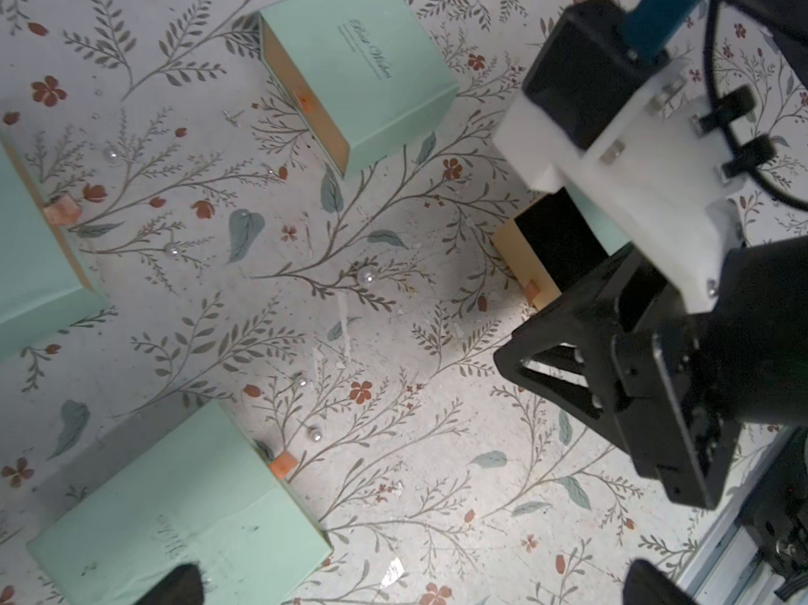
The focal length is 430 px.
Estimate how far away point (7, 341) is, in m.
0.202
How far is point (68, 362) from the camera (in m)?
0.219
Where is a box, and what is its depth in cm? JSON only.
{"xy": [353, 57], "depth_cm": 25.5}
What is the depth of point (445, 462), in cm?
26.7
